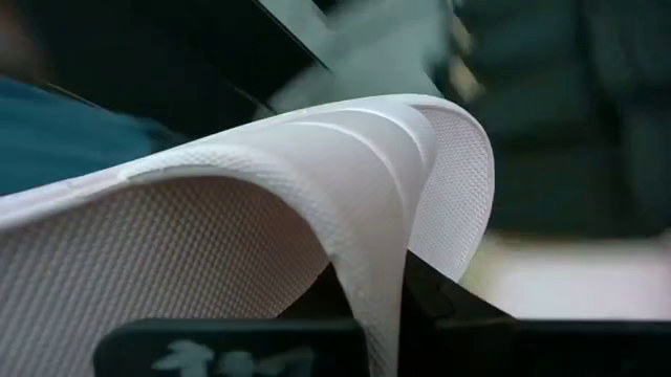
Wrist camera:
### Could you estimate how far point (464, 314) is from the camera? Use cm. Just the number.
5.8

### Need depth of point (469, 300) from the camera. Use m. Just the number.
0.064

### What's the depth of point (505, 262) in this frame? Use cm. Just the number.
32.7

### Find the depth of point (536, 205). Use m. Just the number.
0.316

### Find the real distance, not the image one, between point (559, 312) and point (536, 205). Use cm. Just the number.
9.4

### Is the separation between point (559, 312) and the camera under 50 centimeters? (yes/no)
yes

